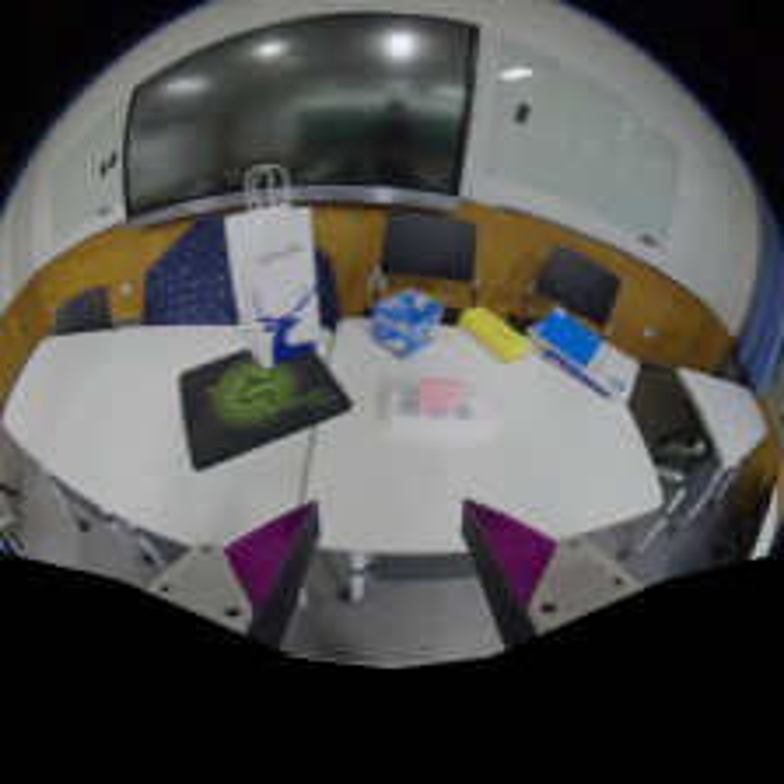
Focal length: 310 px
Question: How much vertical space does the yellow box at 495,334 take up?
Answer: 0.045 metres.

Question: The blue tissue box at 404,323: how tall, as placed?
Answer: 0.091 metres.

